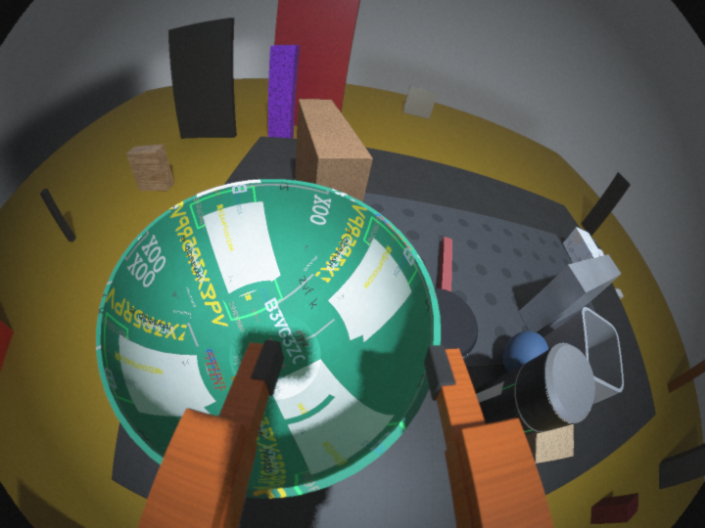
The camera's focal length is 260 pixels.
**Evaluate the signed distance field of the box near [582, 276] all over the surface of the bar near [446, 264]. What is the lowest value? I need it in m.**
roughly 0.121 m

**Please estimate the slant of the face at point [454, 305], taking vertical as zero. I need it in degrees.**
roughly 90°

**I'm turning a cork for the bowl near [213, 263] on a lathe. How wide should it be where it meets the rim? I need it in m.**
roughly 0.216 m

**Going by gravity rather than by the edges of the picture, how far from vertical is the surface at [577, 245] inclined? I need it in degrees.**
roughly 0°

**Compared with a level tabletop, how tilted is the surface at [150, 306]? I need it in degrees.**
roughly 73°

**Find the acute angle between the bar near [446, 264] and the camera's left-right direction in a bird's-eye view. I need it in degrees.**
roughly 74°

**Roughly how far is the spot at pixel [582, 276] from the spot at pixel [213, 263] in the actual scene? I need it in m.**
roughly 0.408 m

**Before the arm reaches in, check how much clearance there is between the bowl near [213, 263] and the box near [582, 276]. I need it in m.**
roughly 0.212 m

